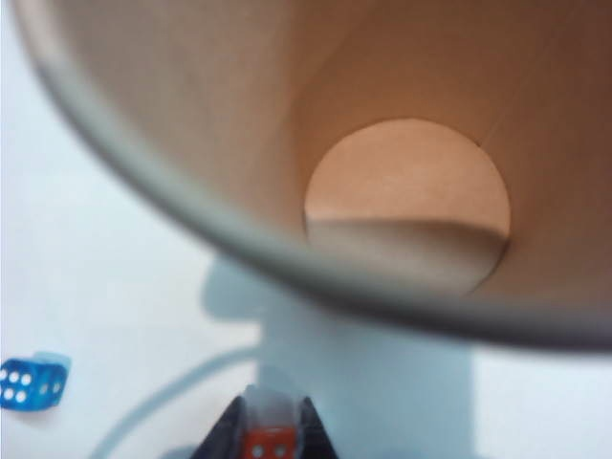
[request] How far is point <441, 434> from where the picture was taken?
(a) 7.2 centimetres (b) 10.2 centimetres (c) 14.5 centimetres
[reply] b
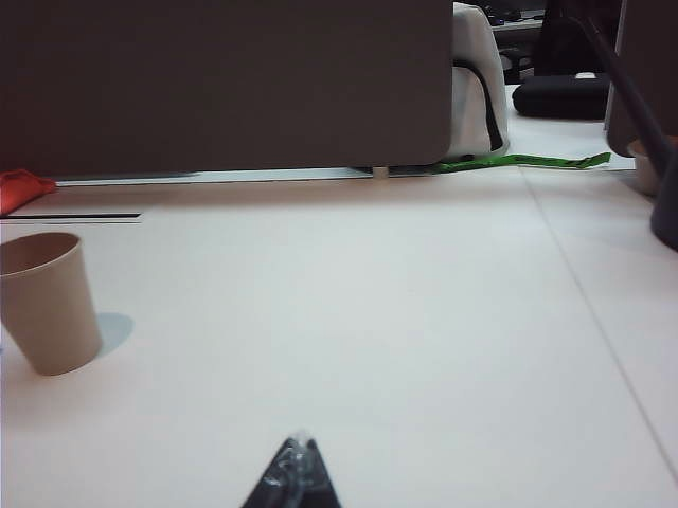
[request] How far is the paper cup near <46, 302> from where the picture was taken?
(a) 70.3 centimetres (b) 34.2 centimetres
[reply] b
